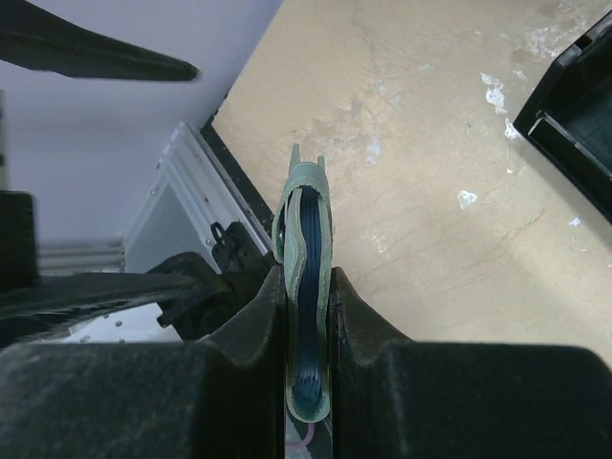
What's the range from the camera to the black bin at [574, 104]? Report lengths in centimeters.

Approximately 28.8 cm.

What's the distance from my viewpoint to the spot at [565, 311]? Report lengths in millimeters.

Approximately 297 mm.

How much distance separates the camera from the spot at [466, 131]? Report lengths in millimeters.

Approximately 339 mm.

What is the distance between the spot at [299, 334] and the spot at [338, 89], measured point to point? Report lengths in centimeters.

Approximately 36.3 cm.

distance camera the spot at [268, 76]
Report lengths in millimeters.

Approximately 485 mm.

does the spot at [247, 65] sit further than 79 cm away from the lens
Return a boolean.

False

